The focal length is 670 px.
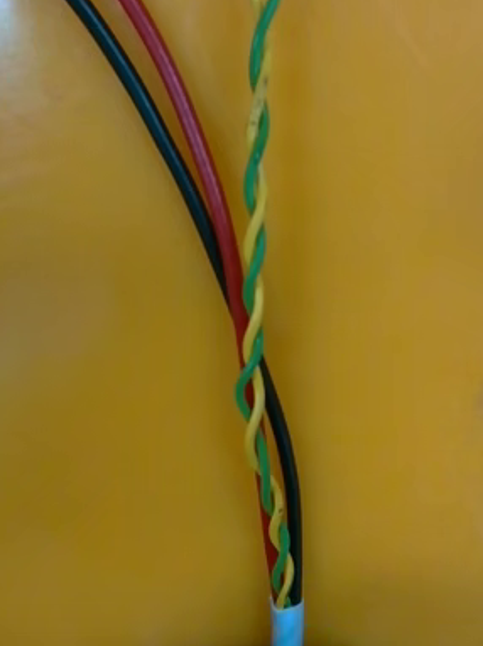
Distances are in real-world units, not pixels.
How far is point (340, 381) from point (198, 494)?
0.024m

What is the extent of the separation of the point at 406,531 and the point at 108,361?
0.141 ft

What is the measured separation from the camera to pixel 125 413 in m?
0.082

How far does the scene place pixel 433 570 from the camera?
8.5cm

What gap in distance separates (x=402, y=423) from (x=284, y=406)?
0.047 ft

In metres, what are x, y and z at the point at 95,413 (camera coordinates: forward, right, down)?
(0.082, -0.018, 0.011)

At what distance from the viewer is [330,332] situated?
0.248 ft

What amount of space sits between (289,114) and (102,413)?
4.1 cm

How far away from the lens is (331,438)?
0.080 m

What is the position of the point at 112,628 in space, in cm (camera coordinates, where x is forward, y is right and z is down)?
(9.3, -1.8, 4.3)

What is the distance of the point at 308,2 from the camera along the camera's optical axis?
0.065 metres

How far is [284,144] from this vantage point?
69 millimetres

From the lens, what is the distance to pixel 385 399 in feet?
0.255

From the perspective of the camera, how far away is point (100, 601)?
92 millimetres

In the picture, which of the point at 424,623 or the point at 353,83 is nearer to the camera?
the point at 353,83

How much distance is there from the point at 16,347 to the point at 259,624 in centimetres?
5.0

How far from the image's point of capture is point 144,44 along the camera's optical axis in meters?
0.067

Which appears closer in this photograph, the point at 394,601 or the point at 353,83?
the point at 353,83

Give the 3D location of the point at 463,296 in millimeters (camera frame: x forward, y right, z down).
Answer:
(73, 25, -3)
